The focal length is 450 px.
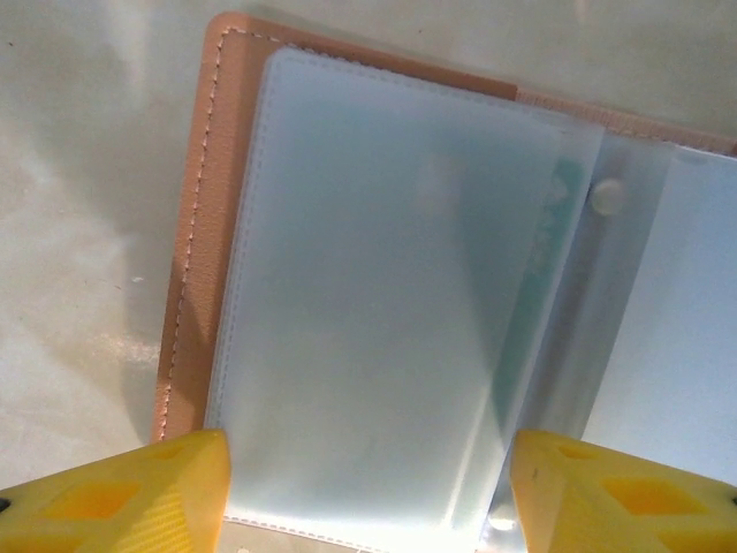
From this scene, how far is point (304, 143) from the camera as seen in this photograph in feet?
0.27

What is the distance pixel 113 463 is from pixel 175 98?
0.07 m

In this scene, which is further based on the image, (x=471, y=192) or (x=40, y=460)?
(x=40, y=460)

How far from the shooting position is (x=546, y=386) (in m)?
0.09

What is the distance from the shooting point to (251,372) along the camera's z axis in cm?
9.2

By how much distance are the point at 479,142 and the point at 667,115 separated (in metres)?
0.04

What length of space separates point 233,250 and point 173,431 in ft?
0.14

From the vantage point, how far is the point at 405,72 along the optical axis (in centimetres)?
8.7

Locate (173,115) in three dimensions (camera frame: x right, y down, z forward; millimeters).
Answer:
(-39, -33, 90)

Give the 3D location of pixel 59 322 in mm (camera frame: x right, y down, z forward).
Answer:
(-68, 9, 98)

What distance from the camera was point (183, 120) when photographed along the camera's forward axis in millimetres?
90

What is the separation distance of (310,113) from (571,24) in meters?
0.05

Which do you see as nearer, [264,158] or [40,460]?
[264,158]

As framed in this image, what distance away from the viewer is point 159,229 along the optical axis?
0.09m

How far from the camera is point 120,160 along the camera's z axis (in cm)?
9.2

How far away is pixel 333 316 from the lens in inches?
3.51

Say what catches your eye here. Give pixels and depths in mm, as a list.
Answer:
- open card holder (379, 288): 88 mm
